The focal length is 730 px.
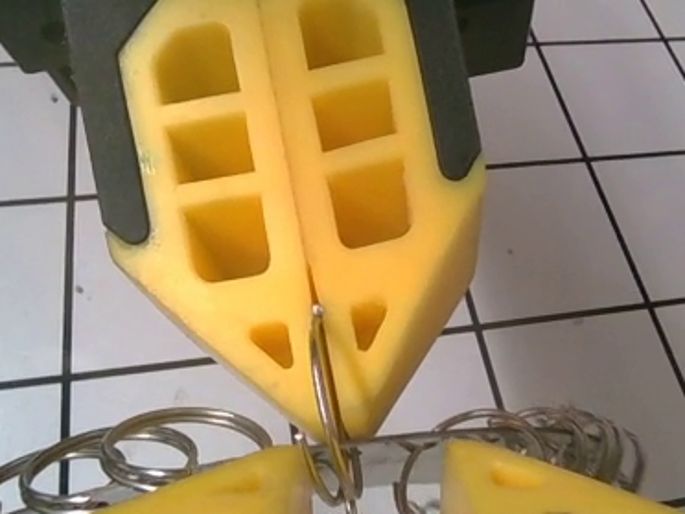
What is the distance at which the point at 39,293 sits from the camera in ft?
1.170

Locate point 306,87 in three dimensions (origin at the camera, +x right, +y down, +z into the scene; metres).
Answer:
(-0.005, -0.022, 0.094)

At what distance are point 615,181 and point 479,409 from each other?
17.5 centimetres

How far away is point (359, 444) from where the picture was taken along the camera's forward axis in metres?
0.095

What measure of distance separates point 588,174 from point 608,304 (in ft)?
0.288

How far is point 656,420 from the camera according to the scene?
360 mm

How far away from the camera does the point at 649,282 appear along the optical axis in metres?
0.400

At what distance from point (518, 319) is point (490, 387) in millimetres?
42

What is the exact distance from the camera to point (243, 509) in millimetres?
74

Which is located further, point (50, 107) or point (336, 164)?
point (50, 107)

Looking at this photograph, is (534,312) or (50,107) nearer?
(534,312)

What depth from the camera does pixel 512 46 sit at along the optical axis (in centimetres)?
15.3

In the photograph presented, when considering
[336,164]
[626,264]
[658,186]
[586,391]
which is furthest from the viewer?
[658,186]

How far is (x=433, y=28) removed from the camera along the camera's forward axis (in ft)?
0.312

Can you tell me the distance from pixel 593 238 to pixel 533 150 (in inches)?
2.65

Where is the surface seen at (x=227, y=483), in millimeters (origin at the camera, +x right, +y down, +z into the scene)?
(-12, 24, 81)

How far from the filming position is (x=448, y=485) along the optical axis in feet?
0.281

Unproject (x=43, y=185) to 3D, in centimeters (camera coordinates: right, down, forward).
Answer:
(-15.8, -3.8, 38.7)

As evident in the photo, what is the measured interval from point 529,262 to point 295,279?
12.75 inches

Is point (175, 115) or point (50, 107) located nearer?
point (175, 115)

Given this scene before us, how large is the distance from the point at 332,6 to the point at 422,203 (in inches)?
1.17

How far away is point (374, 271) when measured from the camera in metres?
0.093

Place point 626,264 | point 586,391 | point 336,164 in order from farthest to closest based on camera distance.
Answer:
1. point 626,264
2. point 586,391
3. point 336,164
